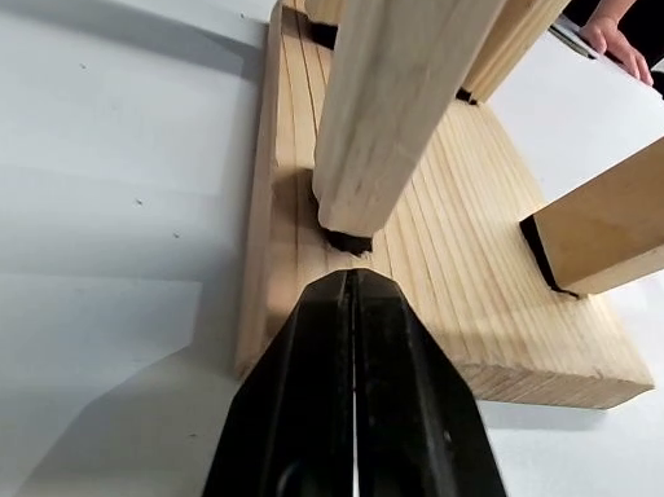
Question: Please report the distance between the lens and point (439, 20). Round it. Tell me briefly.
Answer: 8 cm from the camera.

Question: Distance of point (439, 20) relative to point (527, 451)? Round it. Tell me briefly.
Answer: ~12 cm

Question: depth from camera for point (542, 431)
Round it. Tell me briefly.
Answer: It's 13 cm away.

